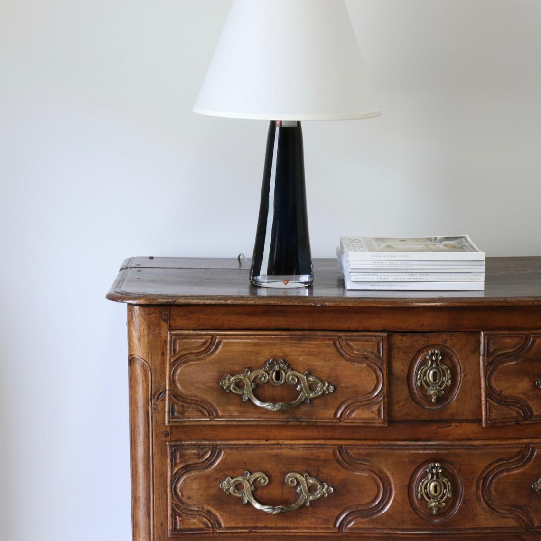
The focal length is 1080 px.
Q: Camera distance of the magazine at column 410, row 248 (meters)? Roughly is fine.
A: 2.1 m
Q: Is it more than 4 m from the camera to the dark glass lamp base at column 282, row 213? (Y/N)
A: N
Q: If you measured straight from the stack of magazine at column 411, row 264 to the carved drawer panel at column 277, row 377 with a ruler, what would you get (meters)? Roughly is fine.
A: 0.3 m
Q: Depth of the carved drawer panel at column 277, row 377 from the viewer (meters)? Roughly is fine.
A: 2.0 m
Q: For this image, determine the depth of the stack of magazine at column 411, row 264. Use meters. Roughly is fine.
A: 2.1 m
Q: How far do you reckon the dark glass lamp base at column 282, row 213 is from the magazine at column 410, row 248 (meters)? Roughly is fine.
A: 0.3 m
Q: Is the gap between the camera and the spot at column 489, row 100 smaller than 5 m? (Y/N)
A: Y
